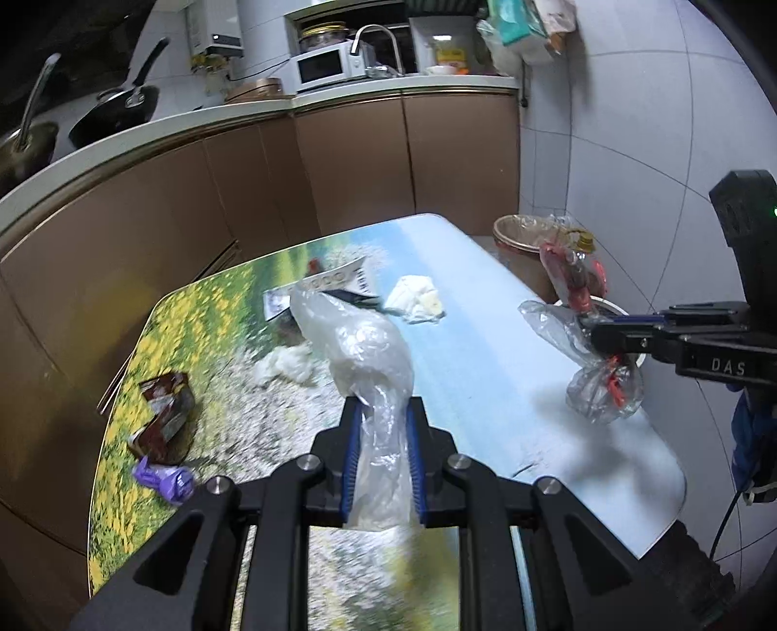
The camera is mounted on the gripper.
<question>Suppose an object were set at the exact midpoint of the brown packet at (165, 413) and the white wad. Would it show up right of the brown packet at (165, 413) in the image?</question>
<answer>yes</answer>
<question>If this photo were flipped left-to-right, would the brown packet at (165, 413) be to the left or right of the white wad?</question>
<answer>right</answer>
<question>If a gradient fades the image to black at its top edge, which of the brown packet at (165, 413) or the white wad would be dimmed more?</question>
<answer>the white wad</answer>
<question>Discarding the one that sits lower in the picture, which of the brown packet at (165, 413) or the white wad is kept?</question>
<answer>the white wad</answer>
